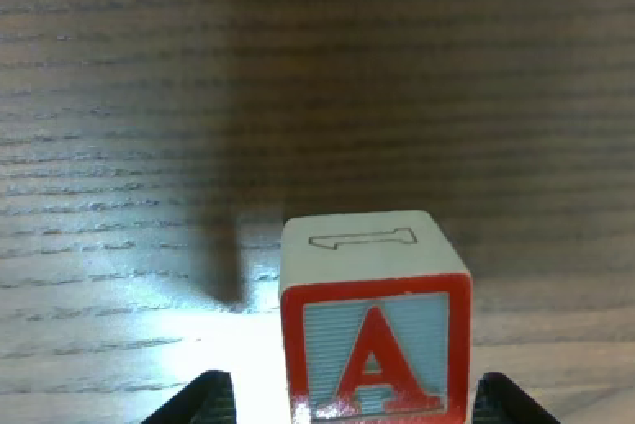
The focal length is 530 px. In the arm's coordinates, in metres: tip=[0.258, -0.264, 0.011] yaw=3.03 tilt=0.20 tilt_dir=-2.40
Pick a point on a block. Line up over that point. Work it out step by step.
Block: at (375, 282)
Going straight down, the gripper lands at: (344, 399)
Gap right in the image ≈ 0.004 m
Gap up in the image ≈ 0.027 m
Image right, in the arm's axes = (cos(yaw), sin(yaw)) = (cos(3.03), sin(3.03)) = (-0.994, 0.111)
Image up, in the arm's axes = (-sin(yaw), cos(yaw)) = (-0.111, -0.994)
Move = gap right · image right + gap up · image up = 0.004 · (-0.994, 0.111) + 0.027 · (-0.111, -0.994) = (-0.007, -0.026) m
Goal = tip + move = (0.258, -0.264) + (-0.007, -0.026) = (0.251, -0.290) m
Distance to move = √((-0.007)² + (-0.026)²) = 0.027 m
Lined up to begin with (within 0.02 m)? 0.027 ≥ 0.02, so no
